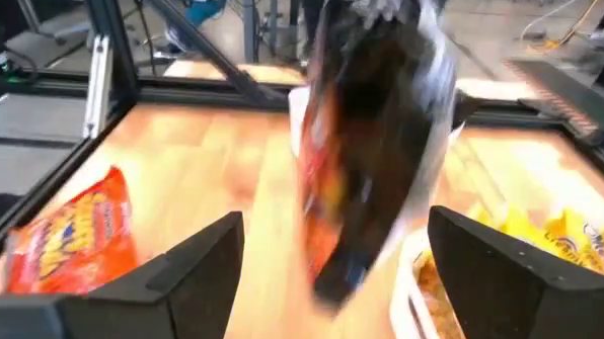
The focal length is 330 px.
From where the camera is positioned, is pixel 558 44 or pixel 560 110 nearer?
pixel 560 110

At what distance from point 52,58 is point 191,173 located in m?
2.720

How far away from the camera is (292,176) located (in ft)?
1.402

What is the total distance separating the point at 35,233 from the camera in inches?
10.92

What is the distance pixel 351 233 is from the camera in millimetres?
97

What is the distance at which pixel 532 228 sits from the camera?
229 millimetres

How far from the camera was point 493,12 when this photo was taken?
437.1 cm

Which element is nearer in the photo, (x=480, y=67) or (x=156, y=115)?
(x=156, y=115)

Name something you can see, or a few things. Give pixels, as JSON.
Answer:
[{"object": "blurred dark packet", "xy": [369, 144]}]

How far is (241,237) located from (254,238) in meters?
0.251

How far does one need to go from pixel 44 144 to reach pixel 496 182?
73.39 inches

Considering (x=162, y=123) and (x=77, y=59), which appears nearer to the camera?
(x=162, y=123)

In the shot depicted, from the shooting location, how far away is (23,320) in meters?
0.035

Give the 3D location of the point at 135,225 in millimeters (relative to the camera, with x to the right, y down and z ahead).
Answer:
(-180, 60, 350)

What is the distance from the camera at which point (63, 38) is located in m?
2.752

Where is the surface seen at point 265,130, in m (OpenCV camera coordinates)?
(-0.057, -0.061, 0.511)

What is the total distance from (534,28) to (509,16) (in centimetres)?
53.5

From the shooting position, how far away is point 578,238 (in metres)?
0.233
